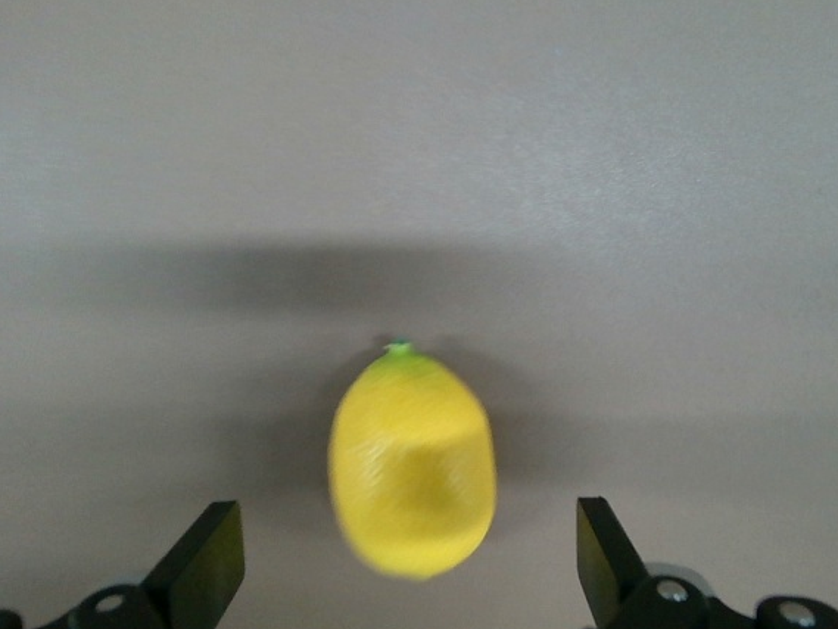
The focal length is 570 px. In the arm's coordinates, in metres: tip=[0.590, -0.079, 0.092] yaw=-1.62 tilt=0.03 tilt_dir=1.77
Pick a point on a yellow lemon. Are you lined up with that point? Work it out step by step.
Yellow lemon: pixel (411, 463)
Going straight down, the gripper lands at: (420, 447)
Error right in the image ~ -0.004 m
Error up in the image ~ -0.005 m
Image right, in the arm's axes = (cos(yaw), sin(yaw)) = (cos(-1.62), sin(-1.62)) = (-0.049, -0.999)
Image up, in the arm's axes = (-sin(yaw), cos(yaw)) = (0.999, -0.049)
Move = error right * image right + error up * image up = -0.004 * (-0.049, -0.999) + (-0.005) * (0.999, -0.049) = (-0.005, 0.004) m
Target = tip + move = (0.590, -0.079) + (-0.005, 0.004) = (0.585, -0.075) m
Distance to move = sqrt((-0.005)**2 + 0.004**2) = 0.006 m
Lined up (within 0.02 m)? 0.006 < 0.02, so yes
